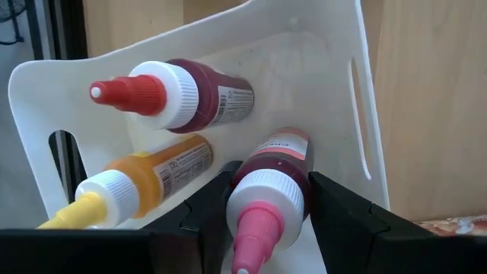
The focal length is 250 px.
Input: Suppose the robot spins its wrist half a turn around the camera's viewing axis. Would the pink-capped bottle located at (271,199) then appear left or right of the yellow-capped bottle located at (130,186)?
Output: Left
Input: Starting at the pink-capped bottle located at (271,199) in the picture, which direction, left or right, leads horizontally to the red-capped bottle located at (183,93)?
Output: Left
Input: After applying np.flipud to the image, which would appear higher, the yellow-capped bottle located at (130,186) or the red-capped bottle located at (183,93)?
Output: The yellow-capped bottle
Input: Scanning upward from the bottom edge of the image, which of the red-capped bottle located at (183,93) or the pink-capped bottle located at (271,199) do you hit first?
Output: The pink-capped bottle
